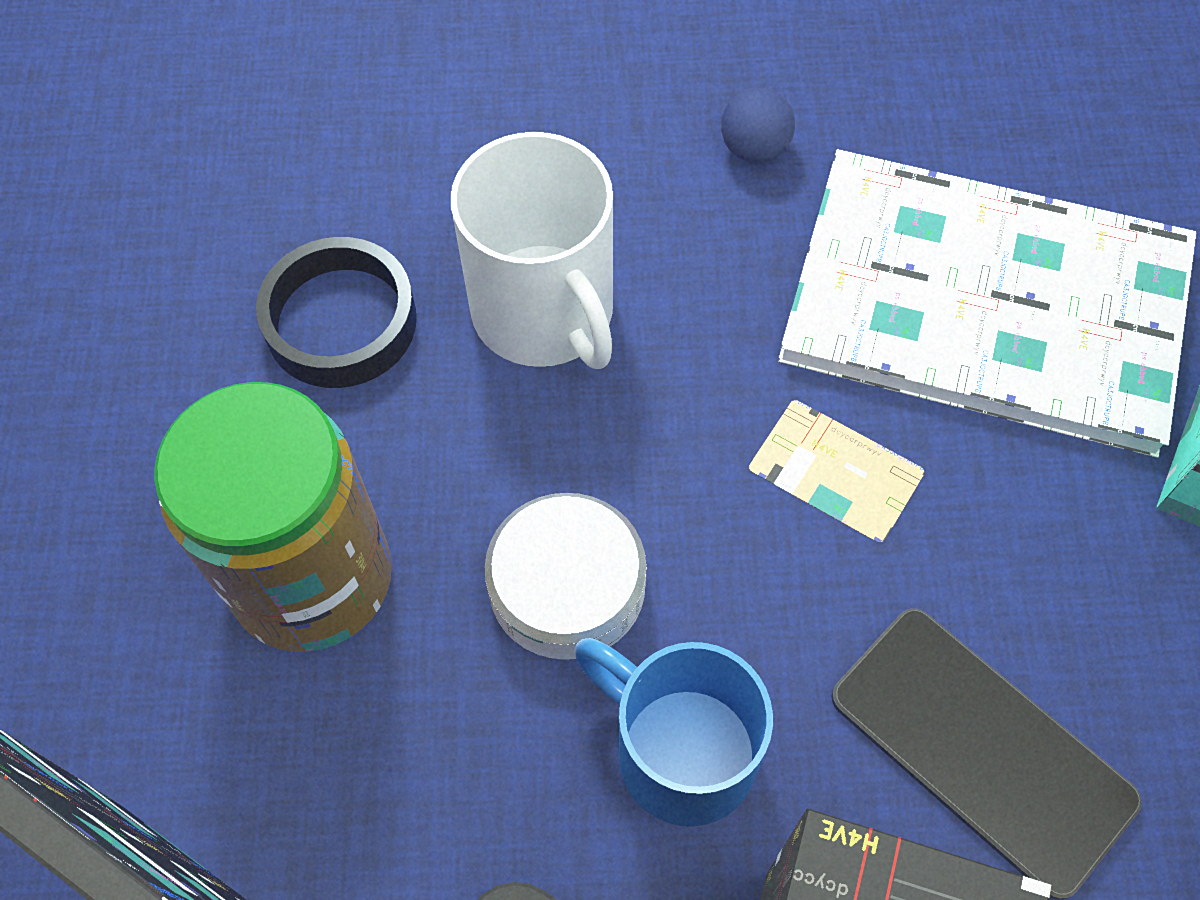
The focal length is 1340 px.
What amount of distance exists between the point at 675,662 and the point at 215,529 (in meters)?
0.226

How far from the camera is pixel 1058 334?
77.9 centimetres

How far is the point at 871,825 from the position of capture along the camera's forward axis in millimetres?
672

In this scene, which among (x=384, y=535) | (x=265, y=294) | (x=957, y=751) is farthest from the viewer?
(x=265, y=294)

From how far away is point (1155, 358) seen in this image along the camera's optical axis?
77.1 centimetres

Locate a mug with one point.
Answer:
(531, 220)

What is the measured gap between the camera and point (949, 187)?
0.827 metres

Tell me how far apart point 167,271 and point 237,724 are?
0.294 metres

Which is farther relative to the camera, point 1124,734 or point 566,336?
point 566,336

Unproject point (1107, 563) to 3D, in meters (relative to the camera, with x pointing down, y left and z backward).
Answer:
(0.062, -0.278, -0.733)

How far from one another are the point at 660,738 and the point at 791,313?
263 millimetres

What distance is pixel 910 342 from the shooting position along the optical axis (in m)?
0.778

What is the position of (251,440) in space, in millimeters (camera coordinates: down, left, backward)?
(-4, 159, -608)

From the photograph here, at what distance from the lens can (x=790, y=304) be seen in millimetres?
810

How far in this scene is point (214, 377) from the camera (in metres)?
0.792

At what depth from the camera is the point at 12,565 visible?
29.12 inches

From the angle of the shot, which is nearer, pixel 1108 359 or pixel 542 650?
pixel 542 650

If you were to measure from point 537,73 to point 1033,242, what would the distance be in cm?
34.0

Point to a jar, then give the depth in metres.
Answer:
(274, 515), 0.591 metres
